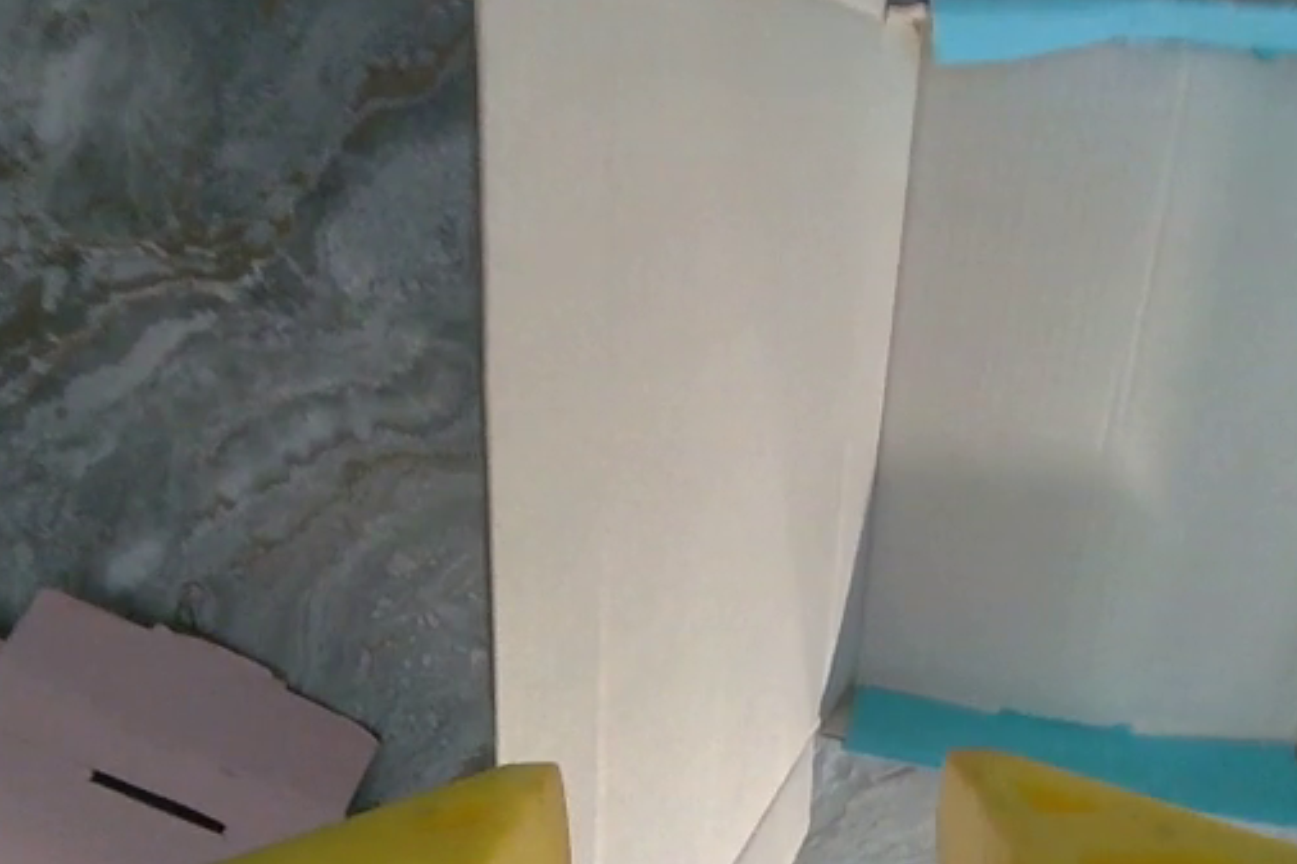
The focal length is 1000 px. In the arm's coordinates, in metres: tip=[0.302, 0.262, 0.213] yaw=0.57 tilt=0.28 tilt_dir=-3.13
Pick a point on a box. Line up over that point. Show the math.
Box: pixel (983, 362)
Going straight down, the gripper lands at: (915, 351)
Offset right in the picture ≈ 0.017 m
Offset up in the picture ≈ -0.003 m
Picture right, in the arm's axes = (cos(yaw), sin(yaw)) = (cos(0.57), sin(0.57)) = (0.842, 0.540)
Picture up, in the arm's axes = (-sin(yaw), cos(yaw)) = (-0.540, 0.842)
Move = offset right × picture right + offset up × picture up = 0.017 × (0.842, 0.540) + (-0.003) × (-0.540, 0.842) = (0.016, 0.007) m
Target = tip + move = (0.302, 0.262) + (0.016, 0.007) = (0.318, 0.269) m
Distance to move = √(0.016² + 0.007²) = 0.017 m
Lined up already (within 0.02 m)? 0.017 < 0.02, so yes
